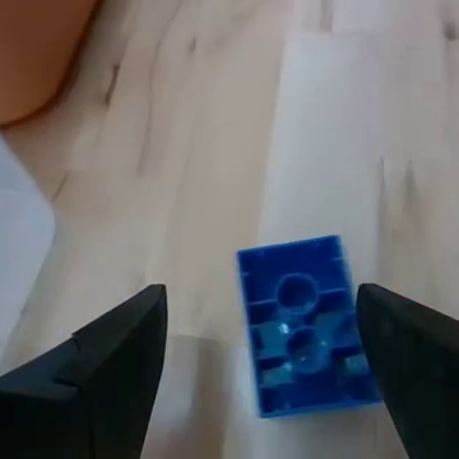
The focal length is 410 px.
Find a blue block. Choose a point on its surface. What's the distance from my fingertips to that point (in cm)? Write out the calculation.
Where the fingertips would meet: pixel (260, 305), depth ≈ 11.0 cm
Blue block: pixel (311, 369), depth ≈ 11.4 cm
Forward = object depth − fingertip depth = 11.4 − 11.0 = 0.4 cm
Right of the fingertips ≈ 1.4 cm
Down from the fingertips ≈ 1.8 cm
Total distance = √(forward² + right² + down²) = √(0.4² + 1.4² + 1.8²) = 2.3 cm
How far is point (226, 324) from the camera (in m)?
0.14
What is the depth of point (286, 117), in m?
0.18
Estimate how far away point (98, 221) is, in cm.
16.9
